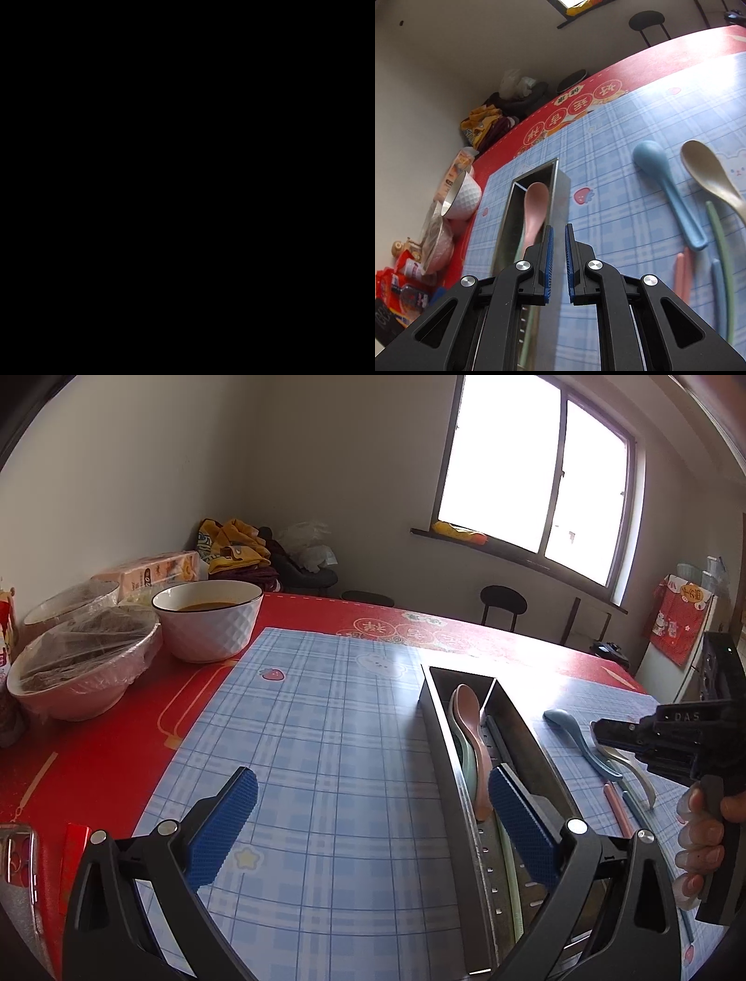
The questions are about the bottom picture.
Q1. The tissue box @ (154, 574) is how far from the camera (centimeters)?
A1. 42.7 centimeters

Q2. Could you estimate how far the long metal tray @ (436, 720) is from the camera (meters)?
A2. 0.231 meters

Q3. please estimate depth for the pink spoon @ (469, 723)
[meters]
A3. 0.252 meters

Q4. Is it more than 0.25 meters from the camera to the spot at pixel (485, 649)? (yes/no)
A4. yes

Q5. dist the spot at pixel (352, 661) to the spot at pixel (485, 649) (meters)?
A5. 0.268 meters

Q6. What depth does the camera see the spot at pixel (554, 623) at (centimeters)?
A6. 137.3 centimeters

